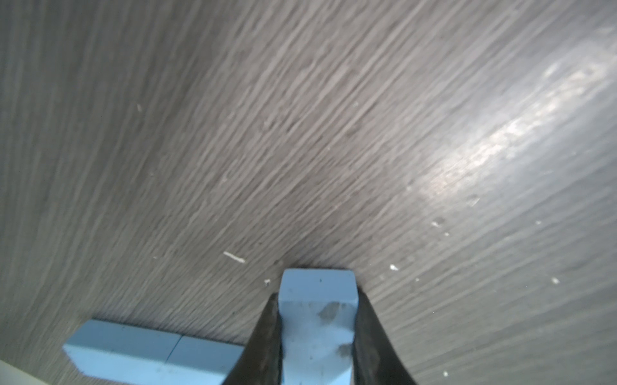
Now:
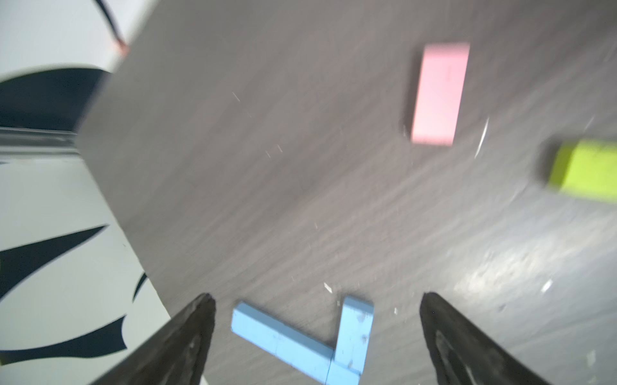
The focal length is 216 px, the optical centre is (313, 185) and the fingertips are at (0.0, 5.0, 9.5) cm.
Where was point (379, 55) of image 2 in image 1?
out of view
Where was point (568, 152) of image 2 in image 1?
out of view
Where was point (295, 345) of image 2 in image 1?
[203, 375]
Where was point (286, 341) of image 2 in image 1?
[185, 372]
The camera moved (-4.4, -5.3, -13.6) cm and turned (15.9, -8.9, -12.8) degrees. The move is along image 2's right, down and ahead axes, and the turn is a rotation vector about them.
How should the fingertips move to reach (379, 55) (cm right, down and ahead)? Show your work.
In image 1: out of view, so can't triangulate
Depth ≈ 18.6 cm
Right of the camera ≈ 5.7 cm
Down from the camera ≈ -10.5 cm
From the fingertips = (right, down, depth) - fingertips = (5.7, -10.5, 18.6) - (0.0, 5.0, 9.5) = (5.7, -15.5, 9.1) cm
Between the fingers? no
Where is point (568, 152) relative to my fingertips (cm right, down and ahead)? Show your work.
In image 1: out of view, so can't triangulate
Depth ≈ 14.3 cm
Right of the camera ≈ 17.0 cm
Down from the camera ≈ -2.0 cm
From the fingertips = (right, down, depth) - fingertips = (17.0, -2.0, 14.3) - (0.0, 5.0, 9.5) = (17.0, -7.0, 4.8) cm
Between the fingers? no
